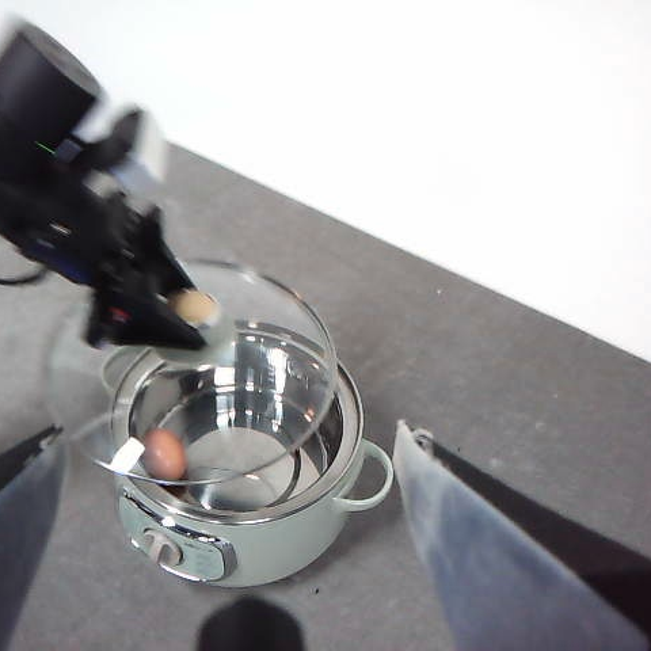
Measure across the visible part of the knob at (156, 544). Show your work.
Actual size ≈ 3.9 cm
Endpoints: (144, 532), (177, 564)
Apparent size = √((177 - 144)² + (564 - 532)²) = 46 px
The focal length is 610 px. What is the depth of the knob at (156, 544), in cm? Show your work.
Distance from the camera = focal length · actual size / apparent size = 610 · 3.9 / 46 = 51.7 cm
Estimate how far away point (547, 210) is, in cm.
78.3
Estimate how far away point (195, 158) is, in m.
1.14
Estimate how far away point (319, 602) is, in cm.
57.6
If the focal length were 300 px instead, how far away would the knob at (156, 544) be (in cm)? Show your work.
Distance from the camera = focal length · actual size / apparent size = 300 · 3.9 / 46 = 25.4 cm
